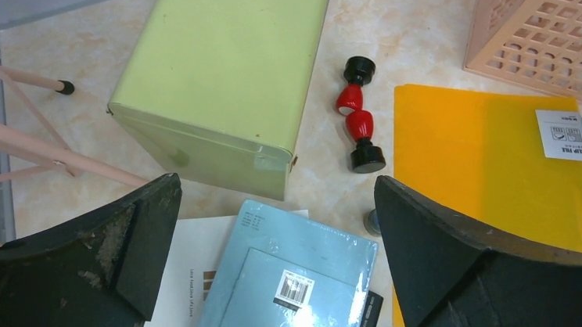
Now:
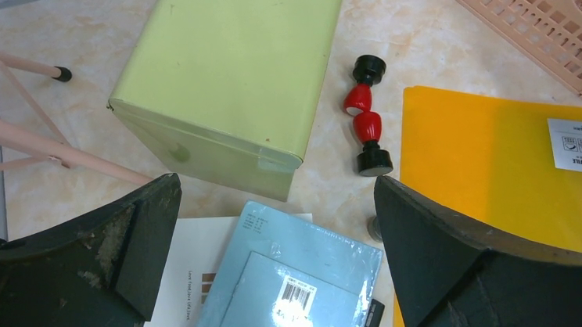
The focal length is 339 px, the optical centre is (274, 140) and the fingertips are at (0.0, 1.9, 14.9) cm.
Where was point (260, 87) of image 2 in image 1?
[249, 87]
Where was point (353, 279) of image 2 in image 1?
[349, 271]
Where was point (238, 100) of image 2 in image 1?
[230, 100]
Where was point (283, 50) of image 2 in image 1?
[270, 52]
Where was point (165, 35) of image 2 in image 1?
[159, 42]
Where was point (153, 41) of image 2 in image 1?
[148, 49]
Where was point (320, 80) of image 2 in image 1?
[307, 78]
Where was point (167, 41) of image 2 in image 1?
[161, 47]
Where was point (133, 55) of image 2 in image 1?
[129, 61]
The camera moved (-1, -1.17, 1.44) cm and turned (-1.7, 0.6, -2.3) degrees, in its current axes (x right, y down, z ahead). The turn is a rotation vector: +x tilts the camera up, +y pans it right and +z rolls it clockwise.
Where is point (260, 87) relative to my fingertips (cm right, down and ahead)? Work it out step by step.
Same point in image 1: (249, 87)
Lens distortion: small
With the camera's turn undone = (249, 87) rotated by (1.7, -0.6, 2.3) degrees = (248, 76)
Disparity in x = 248 - 260 = -12 px
Pixels from centre = 248 - 274 = -26 px
Depth = (focal length · move right - pixels from centre · move ahead) / disparity = (339 · (-1) - (-26) · 1.44) / (-12) = (-339 - (-37.44)) / (-12) = -301.56 / (-12) = 25.1 cm
Right of the camera = (x - centre x) · depth / focal length = (260 - 274) · 25.1 / 339 = -1.0 cm
Down from the camera = (y - centre y) · depth / focal length = (87 - 140) · 25.1 / 339 = -3.9 cm
From the fingertips = (right, down, depth) - fingertips = (-1.0, -3.9, 25.1) - (0.0, 1.9, 14.9) = (-1.0, -5.8, 10.2) cm
Would closing now pinch that exact spot? no
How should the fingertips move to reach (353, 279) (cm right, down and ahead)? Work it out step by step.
Same point in image 1: (349, 271)
Lens distortion: small
With the camera's turn undone = (349, 271) rotated by (1.7, -0.6, 2.3) degrees = (339, 262)
Disparity in y = 262 - 279 = -17 px
Pixels from centre = 262 - 140 = 122 px
Depth = (focal length · move down - pixels from centre · move ahead) / disparity = (339 · (-1.17) - 122 · 1.44) / (-17) = (-396.63 - 175.68) / (-17) = -572.31 / (-17) = 33.7 cm
Right of the camera = (x - centre x) · depth / focal length = (353 - 274) · 33.7 / 339 = 7.9 cm
Down from the camera = (y - centre y) · depth / focal length = (279 - 140) · 33.7 / 339 = 13.8 cm
From the fingertips = (right, down, depth) - fingertips = (7.9, 13.8, 33.7) - (0.0, 1.9, 14.9) = (7.9, 11.9, 18.8) cm
Would closing now pinch that exact spot? no
